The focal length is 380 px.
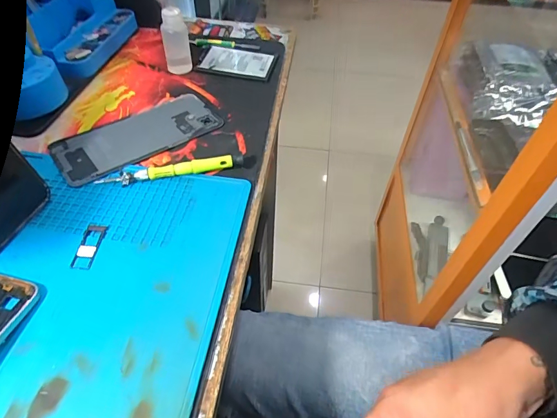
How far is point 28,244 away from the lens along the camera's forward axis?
11.57 inches

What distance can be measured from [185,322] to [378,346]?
0.23 meters

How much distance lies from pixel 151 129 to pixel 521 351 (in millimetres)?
373

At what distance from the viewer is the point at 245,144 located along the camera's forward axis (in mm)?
386

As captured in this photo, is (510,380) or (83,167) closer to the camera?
(510,380)

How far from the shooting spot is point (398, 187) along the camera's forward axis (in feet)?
3.22

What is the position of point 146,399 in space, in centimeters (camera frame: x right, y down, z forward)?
(-7.9, 11.4, 22.6)

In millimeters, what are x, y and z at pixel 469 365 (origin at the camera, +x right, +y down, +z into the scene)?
(128, 105, 253)

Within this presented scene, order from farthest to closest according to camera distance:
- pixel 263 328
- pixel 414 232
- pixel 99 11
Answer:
1. pixel 414 232
2. pixel 99 11
3. pixel 263 328

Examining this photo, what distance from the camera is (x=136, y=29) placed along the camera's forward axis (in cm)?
51.5

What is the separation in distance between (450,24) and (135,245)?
75.7 cm

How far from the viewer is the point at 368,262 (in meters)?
1.10

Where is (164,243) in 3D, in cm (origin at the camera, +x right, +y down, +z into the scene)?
(-9.1, 2.8, 30.2)

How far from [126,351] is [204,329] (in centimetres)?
5.1

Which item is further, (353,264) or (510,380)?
(353,264)

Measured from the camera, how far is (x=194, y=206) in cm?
32.8

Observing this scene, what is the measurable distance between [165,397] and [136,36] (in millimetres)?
463

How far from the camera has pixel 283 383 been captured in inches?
15.68

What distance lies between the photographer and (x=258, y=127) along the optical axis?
1.316ft

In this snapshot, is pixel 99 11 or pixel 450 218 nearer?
pixel 99 11

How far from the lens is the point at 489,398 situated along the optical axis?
23.6 centimetres

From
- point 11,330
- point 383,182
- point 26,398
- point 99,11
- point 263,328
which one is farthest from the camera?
point 383,182

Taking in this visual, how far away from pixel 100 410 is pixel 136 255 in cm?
10.9
